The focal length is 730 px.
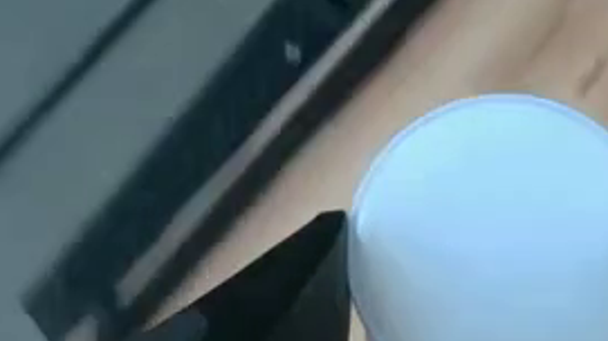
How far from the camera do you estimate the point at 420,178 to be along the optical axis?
0.10 metres

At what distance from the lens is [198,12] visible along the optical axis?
5.907 ft

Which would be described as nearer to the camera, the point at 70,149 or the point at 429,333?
the point at 429,333

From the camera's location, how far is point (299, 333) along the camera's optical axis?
3.17 inches

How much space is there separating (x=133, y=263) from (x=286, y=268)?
1.694 feet

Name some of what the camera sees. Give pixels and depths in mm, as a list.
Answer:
- white-capped amber medicine bottle (508, 254): 99 mm

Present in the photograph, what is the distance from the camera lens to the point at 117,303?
1.872 feet

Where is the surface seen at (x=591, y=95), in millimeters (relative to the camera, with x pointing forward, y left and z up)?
(474, -197, 51)

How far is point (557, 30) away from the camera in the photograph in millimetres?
506

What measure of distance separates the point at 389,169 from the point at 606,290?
0.04 metres

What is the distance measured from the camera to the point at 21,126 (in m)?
1.89

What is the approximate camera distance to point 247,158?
0.57 meters

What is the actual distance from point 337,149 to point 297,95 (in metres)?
0.06

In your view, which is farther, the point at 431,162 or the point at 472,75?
the point at 472,75

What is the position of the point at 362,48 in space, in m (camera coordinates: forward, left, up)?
(0.564, -0.047, 0.096)

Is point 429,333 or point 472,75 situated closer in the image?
point 429,333

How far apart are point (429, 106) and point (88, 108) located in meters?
1.43

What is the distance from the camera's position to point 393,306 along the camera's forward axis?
0.10 metres
